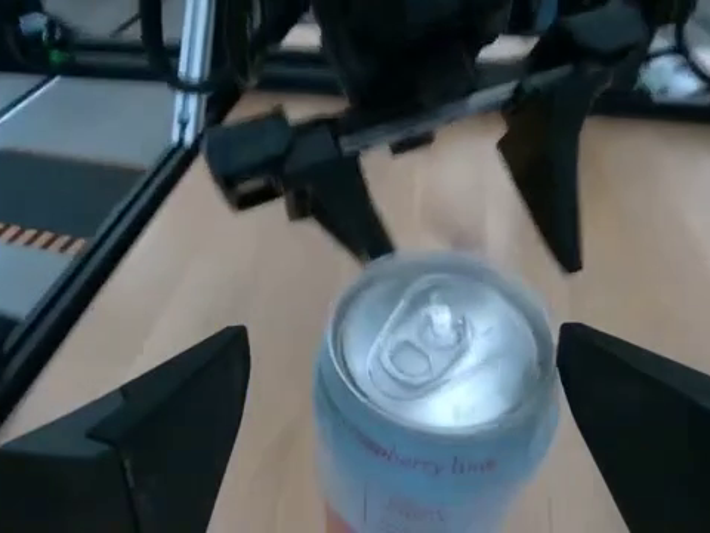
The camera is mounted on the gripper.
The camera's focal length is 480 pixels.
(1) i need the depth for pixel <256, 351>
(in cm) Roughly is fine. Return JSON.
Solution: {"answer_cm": 26}
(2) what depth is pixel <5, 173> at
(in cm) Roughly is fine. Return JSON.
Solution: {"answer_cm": 185}
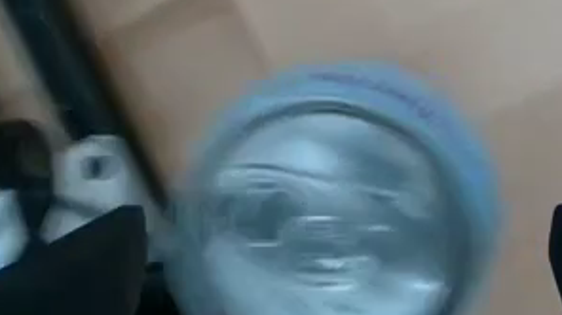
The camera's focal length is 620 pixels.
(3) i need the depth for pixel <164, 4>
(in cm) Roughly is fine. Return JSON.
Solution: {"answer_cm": 23}
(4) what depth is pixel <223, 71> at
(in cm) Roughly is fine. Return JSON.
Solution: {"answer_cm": 22}
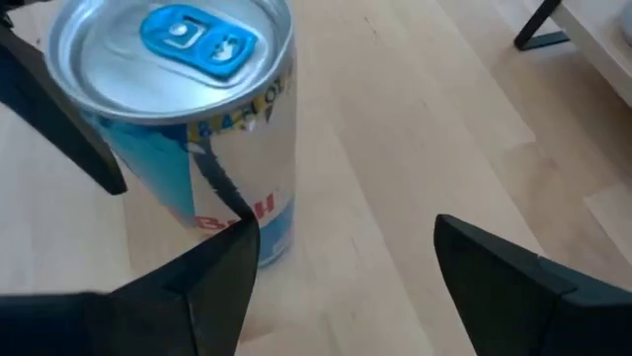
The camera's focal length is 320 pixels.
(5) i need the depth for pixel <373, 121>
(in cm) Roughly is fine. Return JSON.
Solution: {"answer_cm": 24}
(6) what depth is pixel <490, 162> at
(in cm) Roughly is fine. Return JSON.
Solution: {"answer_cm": 23}
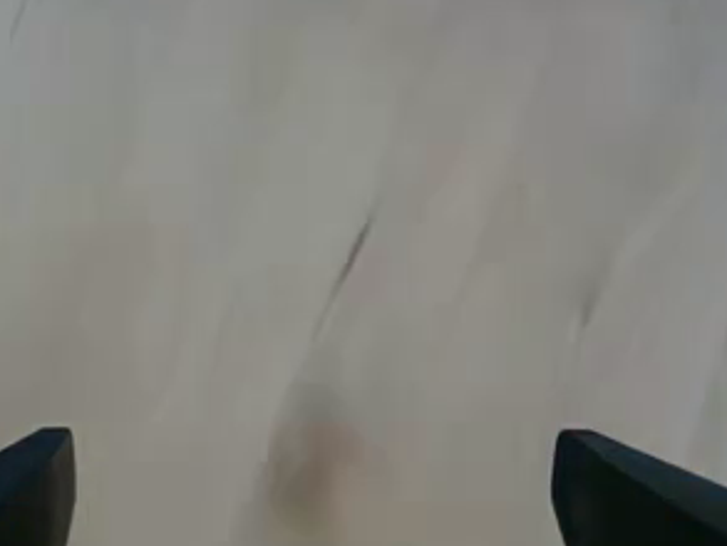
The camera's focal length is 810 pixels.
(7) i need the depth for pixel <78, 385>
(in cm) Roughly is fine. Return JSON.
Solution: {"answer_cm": 29}
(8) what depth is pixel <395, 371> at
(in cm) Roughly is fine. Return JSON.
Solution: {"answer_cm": 30}
